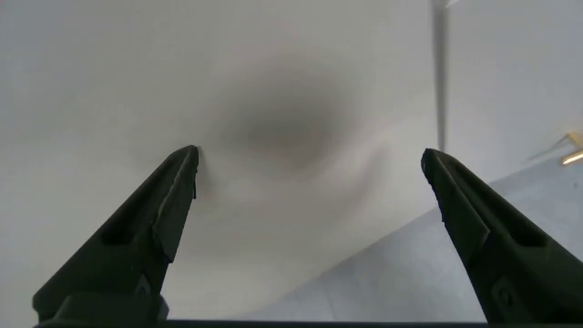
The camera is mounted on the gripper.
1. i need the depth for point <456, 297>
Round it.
~54 cm
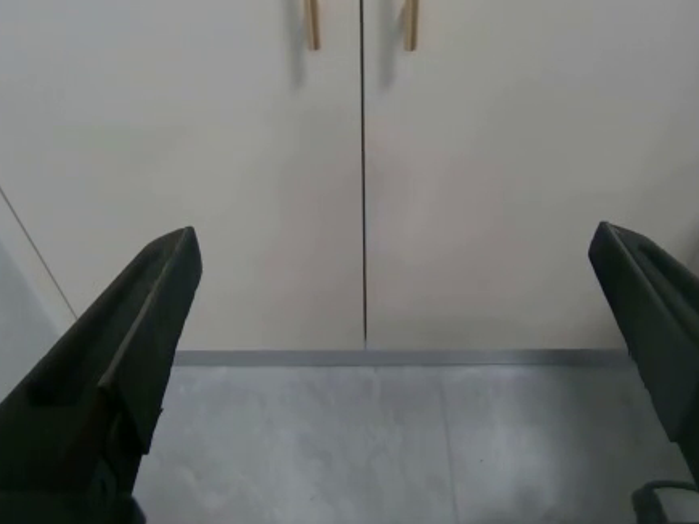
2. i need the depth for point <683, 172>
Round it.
~55 cm
